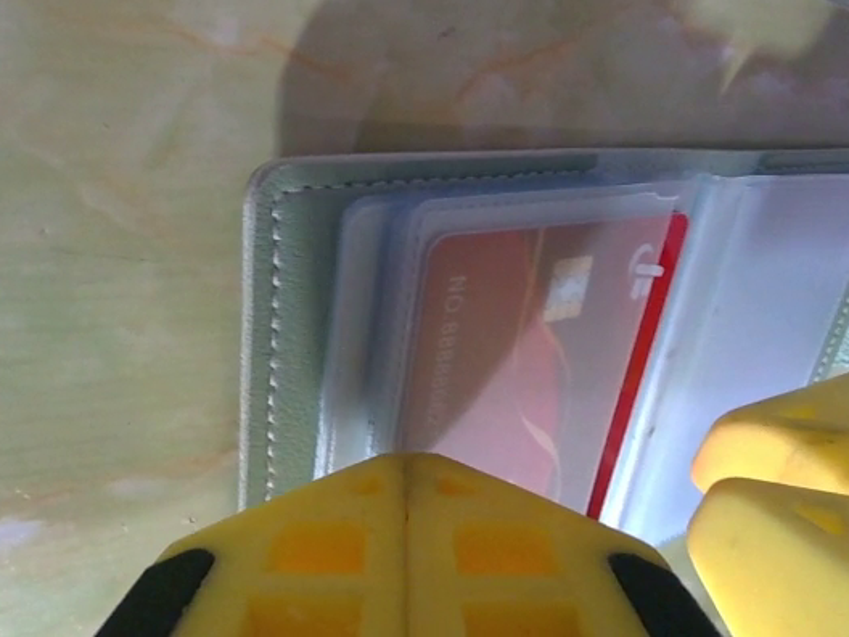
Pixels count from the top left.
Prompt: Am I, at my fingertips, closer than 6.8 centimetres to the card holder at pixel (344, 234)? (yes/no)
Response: yes

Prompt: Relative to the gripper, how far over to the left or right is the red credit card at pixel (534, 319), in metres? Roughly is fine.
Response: 0.02 metres right

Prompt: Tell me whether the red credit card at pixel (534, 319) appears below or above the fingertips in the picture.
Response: above

